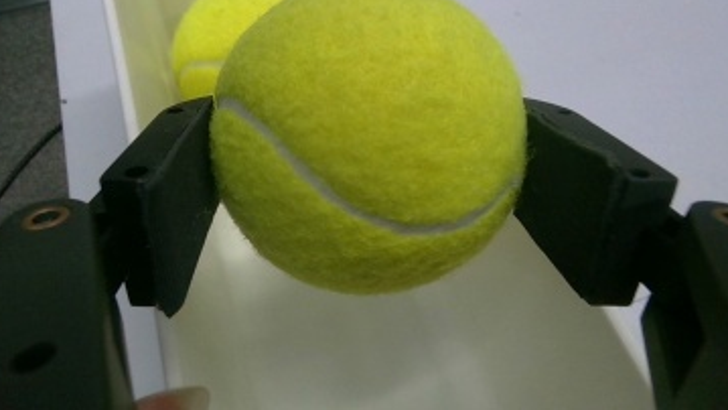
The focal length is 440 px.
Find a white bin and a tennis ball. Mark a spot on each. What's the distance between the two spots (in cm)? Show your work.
White bin: at (487, 339), depth ≈ 16.9 cm
Tennis ball: at (368, 124), depth ≈ 7.8 cm
Gap across the image ≈ 9.1 cm
Depth gap = 16.9 − 7.8 = 9.1 cm
Distance = √(gap across the image² + depth gap²) = √(9.1² + 9.1²) = 12.9 cm
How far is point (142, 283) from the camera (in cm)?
8.0
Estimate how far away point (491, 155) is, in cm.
8.5
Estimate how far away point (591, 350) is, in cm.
11.1
